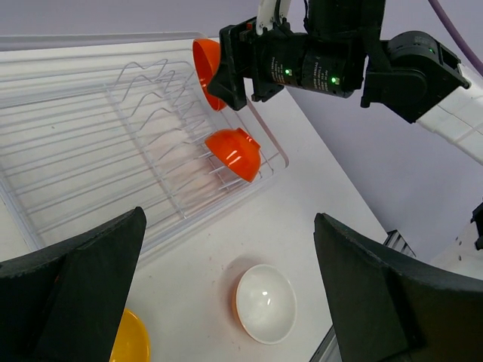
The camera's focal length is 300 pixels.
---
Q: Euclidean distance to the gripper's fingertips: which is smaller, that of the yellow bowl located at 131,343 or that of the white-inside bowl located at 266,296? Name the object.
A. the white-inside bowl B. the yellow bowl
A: B
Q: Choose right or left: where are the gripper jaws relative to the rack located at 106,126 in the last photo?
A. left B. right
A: B
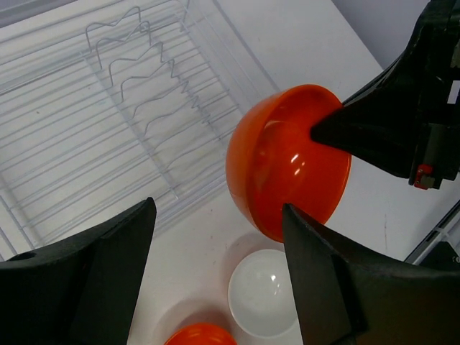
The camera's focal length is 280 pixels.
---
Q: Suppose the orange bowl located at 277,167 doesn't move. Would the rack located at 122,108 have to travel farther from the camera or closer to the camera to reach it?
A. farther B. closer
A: B
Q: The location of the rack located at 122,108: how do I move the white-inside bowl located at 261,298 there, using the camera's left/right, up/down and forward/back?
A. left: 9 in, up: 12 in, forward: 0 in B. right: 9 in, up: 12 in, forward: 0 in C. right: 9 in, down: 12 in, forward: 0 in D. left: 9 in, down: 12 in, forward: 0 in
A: A
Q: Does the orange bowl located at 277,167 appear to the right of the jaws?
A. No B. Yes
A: B
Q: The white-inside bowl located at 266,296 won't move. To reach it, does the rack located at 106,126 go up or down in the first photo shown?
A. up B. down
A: B
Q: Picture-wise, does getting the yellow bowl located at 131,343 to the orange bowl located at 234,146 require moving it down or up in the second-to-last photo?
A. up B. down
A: A
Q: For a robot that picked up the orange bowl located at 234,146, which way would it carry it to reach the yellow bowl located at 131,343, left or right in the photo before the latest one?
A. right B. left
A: B
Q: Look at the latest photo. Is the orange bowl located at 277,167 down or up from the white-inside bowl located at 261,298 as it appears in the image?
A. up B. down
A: A
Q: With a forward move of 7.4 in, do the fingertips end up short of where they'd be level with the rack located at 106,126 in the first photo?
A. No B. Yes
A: B
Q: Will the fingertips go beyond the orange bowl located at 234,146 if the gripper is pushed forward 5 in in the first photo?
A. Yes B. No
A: B
